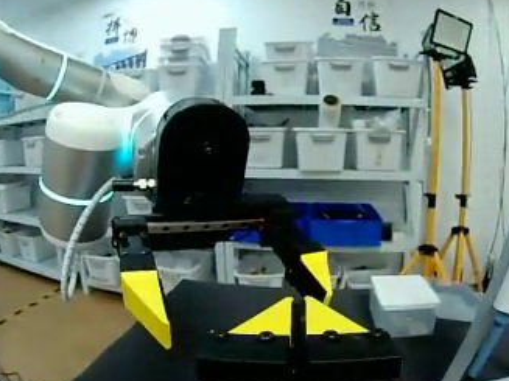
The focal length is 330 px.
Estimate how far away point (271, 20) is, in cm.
228.8
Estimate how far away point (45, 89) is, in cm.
47.2
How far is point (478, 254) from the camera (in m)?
2.302
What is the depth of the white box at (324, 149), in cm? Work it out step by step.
Real size ~ 25.8 cm
Edges: (298, 149), (346, 149)
Apparent size = 346 - 298 = 48 px
Depth = focal length * real size / apparent size = 330 * 25.8 / 48 = 177.4 cm
